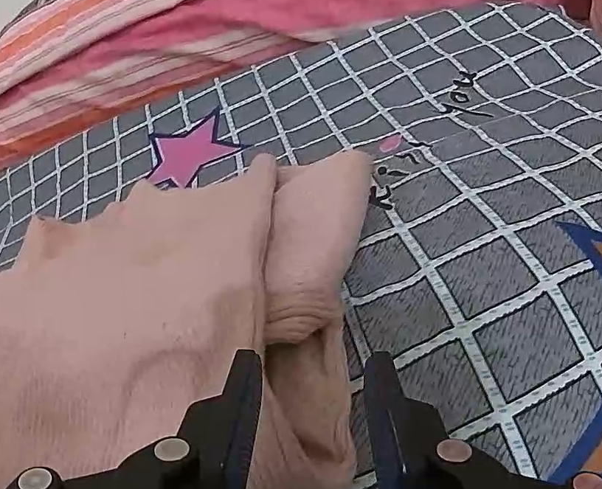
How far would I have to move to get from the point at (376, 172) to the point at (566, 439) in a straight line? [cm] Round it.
20cm
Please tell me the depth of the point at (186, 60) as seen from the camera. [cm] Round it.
50cm
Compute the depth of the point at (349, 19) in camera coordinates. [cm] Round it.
46cm
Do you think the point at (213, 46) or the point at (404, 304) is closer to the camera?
the point at (404, 304)
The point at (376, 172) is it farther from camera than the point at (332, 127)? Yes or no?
no
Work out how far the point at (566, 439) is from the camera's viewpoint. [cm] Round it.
14cm
